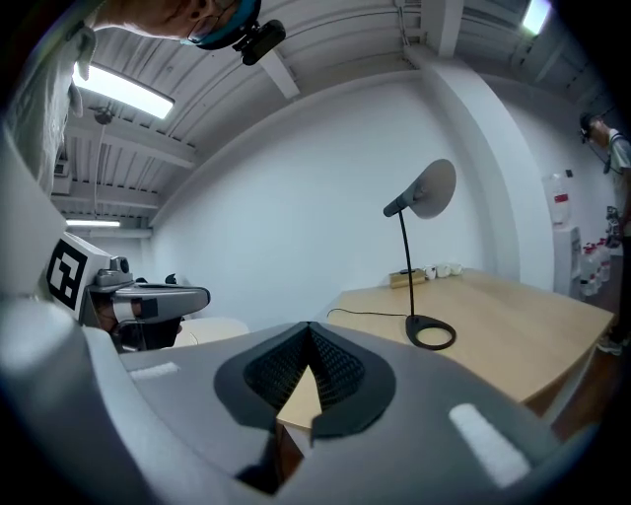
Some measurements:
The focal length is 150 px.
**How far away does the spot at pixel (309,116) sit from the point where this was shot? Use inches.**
Approx. 44.1 inches

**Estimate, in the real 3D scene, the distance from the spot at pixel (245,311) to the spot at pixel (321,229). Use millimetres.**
Approx. 1232 millimetres

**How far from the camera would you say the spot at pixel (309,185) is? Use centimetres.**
Approx. 117.4 centimetres

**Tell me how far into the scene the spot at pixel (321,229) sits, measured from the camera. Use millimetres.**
Approx. 1164 millimetres

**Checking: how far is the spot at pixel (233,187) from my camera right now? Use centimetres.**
Approx. 145.5 centimetres

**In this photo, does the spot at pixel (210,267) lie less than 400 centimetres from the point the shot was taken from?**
Yes

